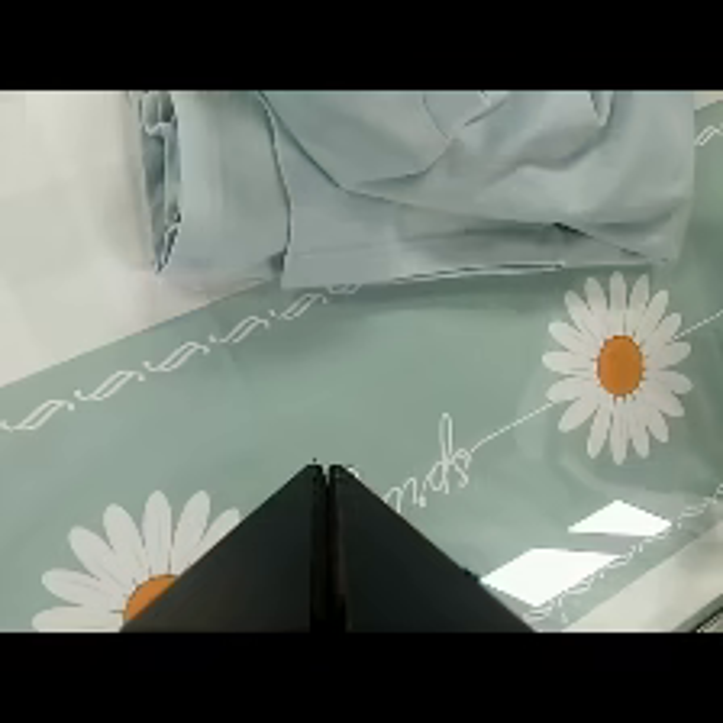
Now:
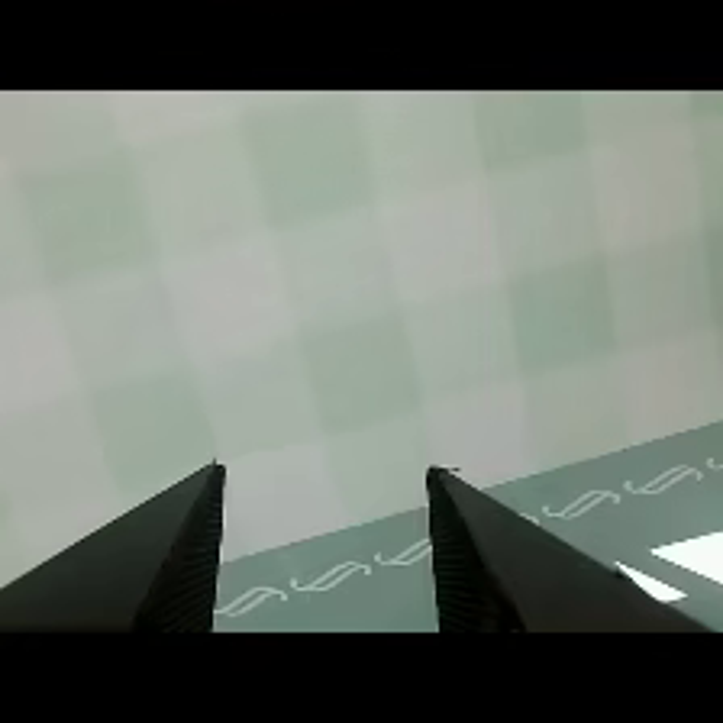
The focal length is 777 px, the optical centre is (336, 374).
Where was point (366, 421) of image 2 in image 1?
[45, 274]
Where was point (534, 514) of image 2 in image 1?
[203, 342]
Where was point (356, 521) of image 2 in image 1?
[52, 362]
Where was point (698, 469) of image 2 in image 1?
[323, 294]
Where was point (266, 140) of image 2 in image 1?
out of view
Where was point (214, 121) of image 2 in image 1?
out of view
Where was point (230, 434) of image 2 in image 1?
out of view
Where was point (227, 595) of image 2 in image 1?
out of view
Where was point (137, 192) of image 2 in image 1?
out of view
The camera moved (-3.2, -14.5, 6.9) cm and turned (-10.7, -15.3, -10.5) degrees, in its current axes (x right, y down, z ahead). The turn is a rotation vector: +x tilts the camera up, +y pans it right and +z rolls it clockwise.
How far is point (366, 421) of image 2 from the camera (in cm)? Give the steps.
Match in image 1: (45, 274)
Lens distortion: small
With the camera's turn undone = (45, 274) rotated by (10.7, 15.3, 10.5) degrees = (292, 99)
Parallax in y = 99 - 421 = -322 px
Pixels from centre = 99 - 374 = -275 px
Depth = (focal length * move down - pixels from centre * move ahead) / parallax = (777 * (-14.5) - (-275) * 6.9) / (-322) = (-11266.5 - (-1897.5)) / (-322) = -9369 / (-322) = 29.1 cm
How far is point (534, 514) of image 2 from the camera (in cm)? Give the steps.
Match in image 1: (203, 342)
Lens distortion: small
With the camera's turn undone = (203, 342) rotated by (10.7, 15.3, 10.5) degrees = (433, 189)
Parallax in y = 189 - 514 = -325 px
Pixels from centre = 189 - 374 = -185 px
Depth = (focal length * move down - pixels from centre * move ahead) / parallax = (777 * (-14.5) - (-185) * 6.9) / (-325) = (-11266.5 - (-1276.5)) / (-325) = -9990 / (-325) = 30.7 cm
